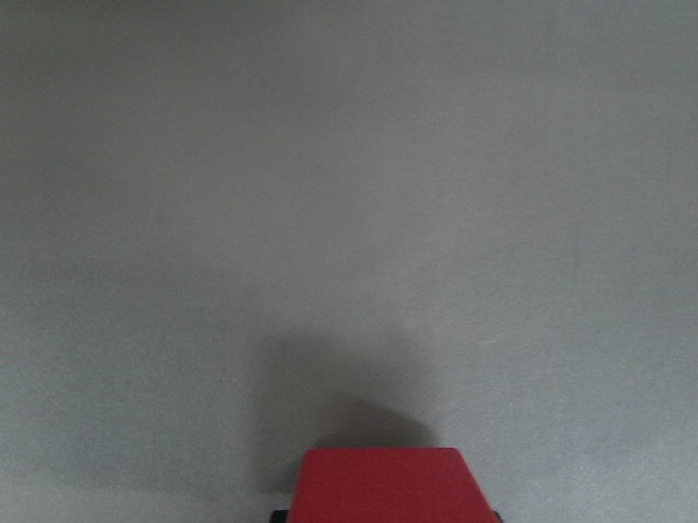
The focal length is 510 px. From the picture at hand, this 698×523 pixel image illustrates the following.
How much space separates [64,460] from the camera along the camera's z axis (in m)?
0.158

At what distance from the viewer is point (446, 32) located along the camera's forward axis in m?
0.169

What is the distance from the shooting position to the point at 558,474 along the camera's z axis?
0.569 feet

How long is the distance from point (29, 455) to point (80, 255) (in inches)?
2.53

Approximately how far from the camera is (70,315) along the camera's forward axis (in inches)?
6.20

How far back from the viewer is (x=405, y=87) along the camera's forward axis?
6.61 inches

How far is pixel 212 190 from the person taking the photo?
162 millimetres

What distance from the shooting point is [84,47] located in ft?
0.518

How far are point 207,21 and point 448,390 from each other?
143 mm

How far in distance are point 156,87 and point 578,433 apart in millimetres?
181

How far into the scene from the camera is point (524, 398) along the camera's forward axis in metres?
0.172

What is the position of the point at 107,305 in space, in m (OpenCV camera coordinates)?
(-0.076, 0.013, 0.159)

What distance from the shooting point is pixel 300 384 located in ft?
0.540

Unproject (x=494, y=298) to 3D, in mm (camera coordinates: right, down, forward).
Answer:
(49, 11, 171)

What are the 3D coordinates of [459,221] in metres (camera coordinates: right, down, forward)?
(0.037, -0.014, 0.170)

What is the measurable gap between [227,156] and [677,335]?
166 mm

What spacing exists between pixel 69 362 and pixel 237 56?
0.361 feet

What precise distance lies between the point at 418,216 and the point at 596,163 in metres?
0.065
